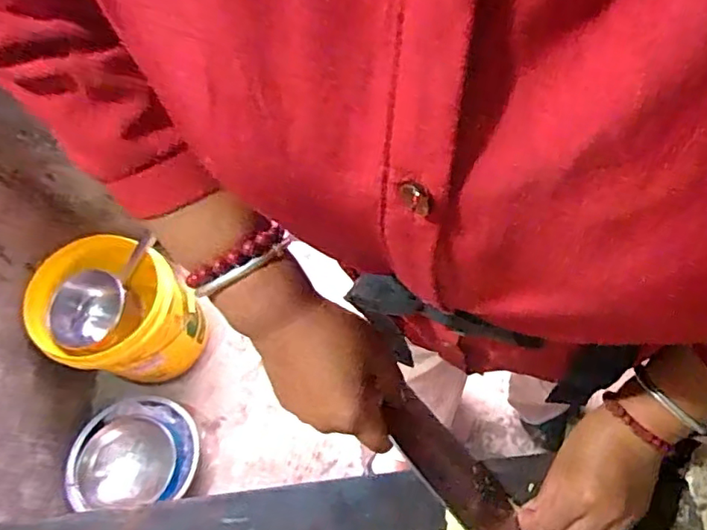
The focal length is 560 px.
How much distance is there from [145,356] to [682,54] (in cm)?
122.3

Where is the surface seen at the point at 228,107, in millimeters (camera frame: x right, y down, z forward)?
(-39, -52, 206)

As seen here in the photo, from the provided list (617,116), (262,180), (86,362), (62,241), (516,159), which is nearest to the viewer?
(617,116)

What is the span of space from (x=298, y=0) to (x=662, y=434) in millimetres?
369

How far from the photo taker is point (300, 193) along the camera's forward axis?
219 mm

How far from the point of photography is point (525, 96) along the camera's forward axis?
0.158 metres

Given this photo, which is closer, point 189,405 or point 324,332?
point 324,332

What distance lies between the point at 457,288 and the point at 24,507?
1.231 meters

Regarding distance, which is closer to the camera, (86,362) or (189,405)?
(86,362)

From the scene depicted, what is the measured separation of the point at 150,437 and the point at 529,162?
4.260ft

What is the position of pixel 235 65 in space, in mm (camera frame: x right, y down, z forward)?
(-34, -62, 192)

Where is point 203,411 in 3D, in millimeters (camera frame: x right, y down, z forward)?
(-322, 332, 1343)

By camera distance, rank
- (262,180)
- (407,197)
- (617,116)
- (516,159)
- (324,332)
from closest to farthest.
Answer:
(617,116) < (516,159) < (407,197) < (262,180) < (324,332)

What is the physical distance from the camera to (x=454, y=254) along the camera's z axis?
0.204 metres

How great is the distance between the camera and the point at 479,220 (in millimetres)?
185

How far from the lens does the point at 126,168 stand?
0.350 m

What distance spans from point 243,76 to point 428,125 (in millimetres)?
63

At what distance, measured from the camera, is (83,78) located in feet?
1.083

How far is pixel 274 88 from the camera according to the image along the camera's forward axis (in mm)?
191

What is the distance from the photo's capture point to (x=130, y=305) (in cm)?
127.3

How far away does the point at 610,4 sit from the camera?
0.447ft

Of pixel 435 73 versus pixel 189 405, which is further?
pixel 189 405

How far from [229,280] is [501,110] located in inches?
9.47
